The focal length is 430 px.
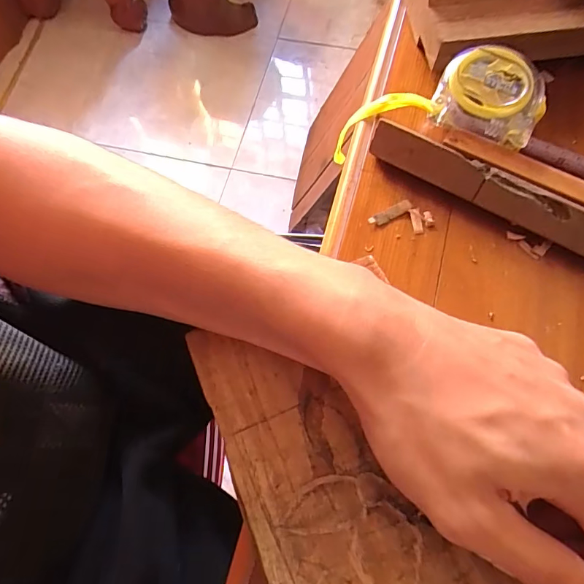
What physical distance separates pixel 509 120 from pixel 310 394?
22.5cm

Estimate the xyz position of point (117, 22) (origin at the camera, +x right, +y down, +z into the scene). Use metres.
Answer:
(-0.600, -0.926, 1.470)

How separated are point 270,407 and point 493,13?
31.8 cm

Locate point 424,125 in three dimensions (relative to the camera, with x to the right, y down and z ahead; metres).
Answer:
(0.101, -0.127, 0.326)

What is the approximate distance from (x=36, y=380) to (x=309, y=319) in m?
0.226

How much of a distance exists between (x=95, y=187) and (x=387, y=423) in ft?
0.542

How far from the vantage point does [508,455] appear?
0.477 ft

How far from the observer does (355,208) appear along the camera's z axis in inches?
11.64

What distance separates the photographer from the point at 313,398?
0.691ft

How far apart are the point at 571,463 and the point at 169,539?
0.264 metres

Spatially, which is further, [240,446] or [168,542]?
[168,542]

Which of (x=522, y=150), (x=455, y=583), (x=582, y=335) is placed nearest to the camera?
(x=455, y=583)

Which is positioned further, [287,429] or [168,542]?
[168,542]

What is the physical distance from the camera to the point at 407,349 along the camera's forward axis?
6.25 inches

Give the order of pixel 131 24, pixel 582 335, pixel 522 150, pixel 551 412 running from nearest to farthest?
pixel 551 412 < pixel 582 335 < pixel 522 150 < pixel 131 24

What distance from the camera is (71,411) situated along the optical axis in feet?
1.009

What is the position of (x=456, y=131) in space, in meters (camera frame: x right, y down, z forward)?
(0.112, -0.110, 0.291)

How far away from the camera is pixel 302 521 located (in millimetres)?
191

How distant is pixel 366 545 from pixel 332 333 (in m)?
0.100

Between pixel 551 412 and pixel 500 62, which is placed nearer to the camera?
pixel 551 412

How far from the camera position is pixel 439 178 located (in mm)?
285

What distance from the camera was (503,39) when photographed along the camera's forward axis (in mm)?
303

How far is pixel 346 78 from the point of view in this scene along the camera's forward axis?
97.5 cm
